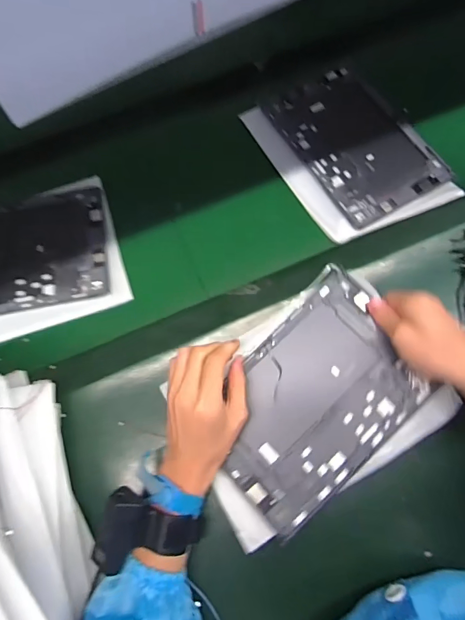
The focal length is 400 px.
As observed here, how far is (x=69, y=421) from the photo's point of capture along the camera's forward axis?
17.28 inches

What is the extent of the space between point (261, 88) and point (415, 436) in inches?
21.09

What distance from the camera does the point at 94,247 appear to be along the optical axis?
0.533 m

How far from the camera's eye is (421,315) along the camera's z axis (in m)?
0.395

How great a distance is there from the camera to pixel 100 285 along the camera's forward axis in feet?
1.689

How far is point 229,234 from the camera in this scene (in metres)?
0.536

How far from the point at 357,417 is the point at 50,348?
362 millimetres

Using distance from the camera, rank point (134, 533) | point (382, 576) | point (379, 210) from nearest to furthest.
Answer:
point (134, 533) < point (382, 576) < point (379, 210)

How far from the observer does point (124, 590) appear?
1.172 feet

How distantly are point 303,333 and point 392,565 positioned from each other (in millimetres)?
261

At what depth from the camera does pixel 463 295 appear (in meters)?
0.494

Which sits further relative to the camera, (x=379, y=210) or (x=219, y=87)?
(x=219, y=87)

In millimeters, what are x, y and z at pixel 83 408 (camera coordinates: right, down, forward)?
(-168, 111, 445)

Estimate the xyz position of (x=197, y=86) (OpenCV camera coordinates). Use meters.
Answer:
(-0.056, -0.352, 0.623)

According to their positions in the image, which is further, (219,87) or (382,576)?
(219,87)

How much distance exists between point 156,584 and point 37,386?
0.227 metres

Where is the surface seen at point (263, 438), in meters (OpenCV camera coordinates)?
(0.035, 0.144, 0.444)

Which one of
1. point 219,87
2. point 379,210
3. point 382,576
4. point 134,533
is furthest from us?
point 219,87

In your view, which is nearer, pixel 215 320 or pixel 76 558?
pixel 76 558

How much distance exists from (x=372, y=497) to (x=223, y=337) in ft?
0.830

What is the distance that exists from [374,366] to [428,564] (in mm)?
206

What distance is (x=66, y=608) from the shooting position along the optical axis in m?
0.353

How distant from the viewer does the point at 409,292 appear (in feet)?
1.397
